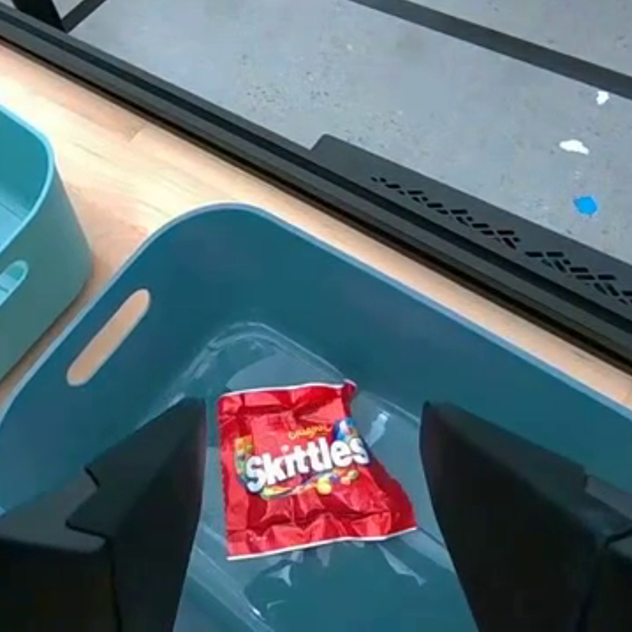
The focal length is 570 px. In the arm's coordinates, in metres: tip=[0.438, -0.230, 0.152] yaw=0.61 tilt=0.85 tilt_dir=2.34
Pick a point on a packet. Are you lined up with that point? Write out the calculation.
Packet: at (314, 493)
Going straight down, the gripper lands at: (354, 519)
Offset right in the image ≈ -0.016 m
Offset up in the image ≈ 0.011 m
Image right, in the arm's axes = (cos(yaw), sin(yaw)) = (cos(0.61), sin(0.61)) = (0.820, 0.573)
Image up, in the arm's axes = (-sin(yaw), cos(yaw)) = (-0.573, 0.820)
Move = offset right * image right + offset up * image up = -0.016 * (0.820, 0.573) + 0.011 * (-0.573, 0.820) = (-0.019, 0.000) m
New position = tip + move = (0.438, -0.230) + (-0.019, 0.000) = (0.419, -0.230) m
Distance to move = sqrt((-0.019)^2 + 0.000^2) = 0.019 m
Lined up (within 0.02 m)? 0.019 < 0.02, so yes
